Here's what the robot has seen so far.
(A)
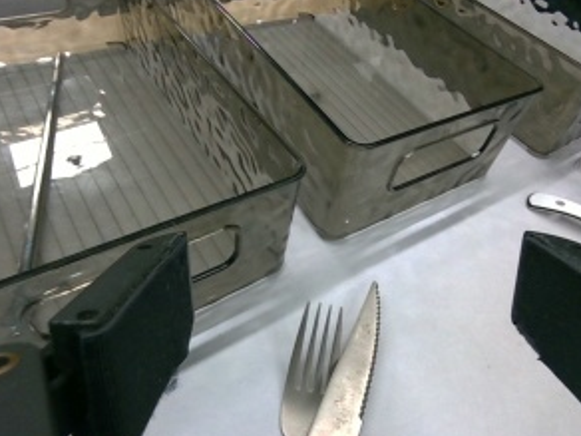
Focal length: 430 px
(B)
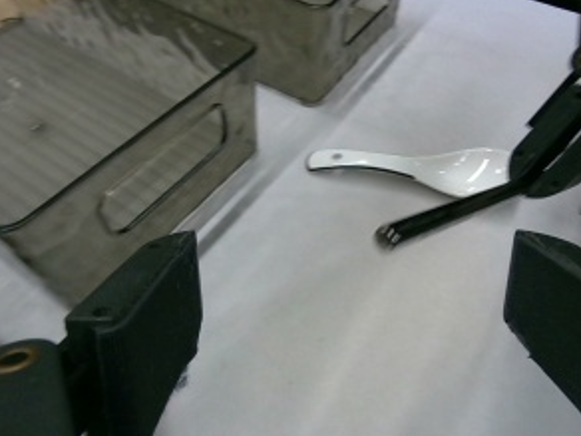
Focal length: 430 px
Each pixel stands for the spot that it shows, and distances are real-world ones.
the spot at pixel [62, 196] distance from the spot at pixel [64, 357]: 12.2cm.
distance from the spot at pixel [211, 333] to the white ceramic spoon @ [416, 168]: 15.8cm.
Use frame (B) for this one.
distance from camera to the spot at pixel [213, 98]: 22.2cm.
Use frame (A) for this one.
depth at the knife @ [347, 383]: 19.4cm.
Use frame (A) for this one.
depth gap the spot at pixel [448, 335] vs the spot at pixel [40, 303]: 7.3cm.
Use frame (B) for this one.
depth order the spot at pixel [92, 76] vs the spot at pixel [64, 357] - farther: The spot at pixel [92, 76].
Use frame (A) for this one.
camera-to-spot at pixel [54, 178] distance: 26.6cm.
